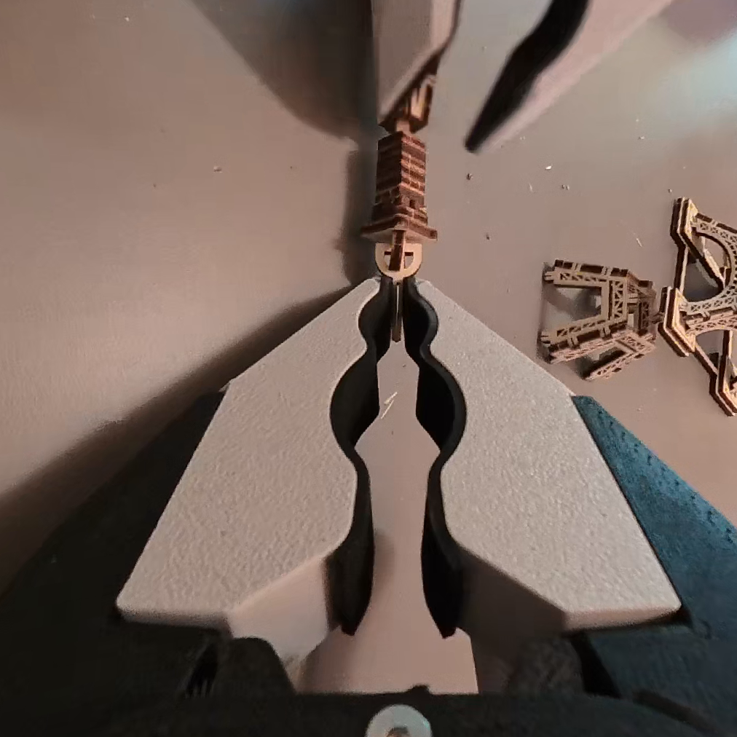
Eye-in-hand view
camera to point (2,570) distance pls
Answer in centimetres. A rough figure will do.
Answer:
10 cm
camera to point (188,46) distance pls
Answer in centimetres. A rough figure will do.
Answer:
13 cm
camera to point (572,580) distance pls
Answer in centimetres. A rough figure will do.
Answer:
7 cm
